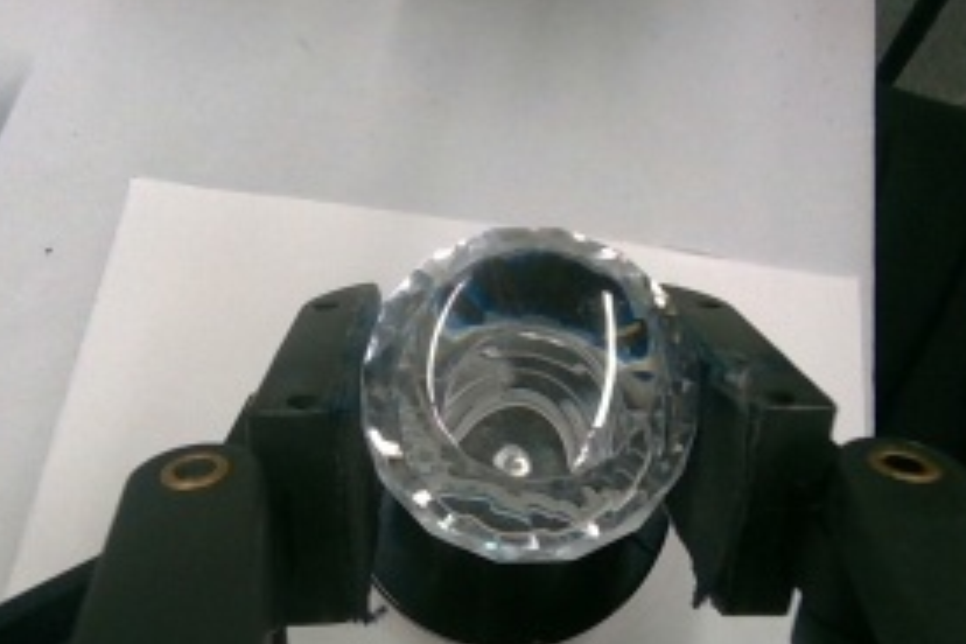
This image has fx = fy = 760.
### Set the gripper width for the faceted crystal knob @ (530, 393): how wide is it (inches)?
1.5in.

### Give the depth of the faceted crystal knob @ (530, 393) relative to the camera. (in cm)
9.3cm.

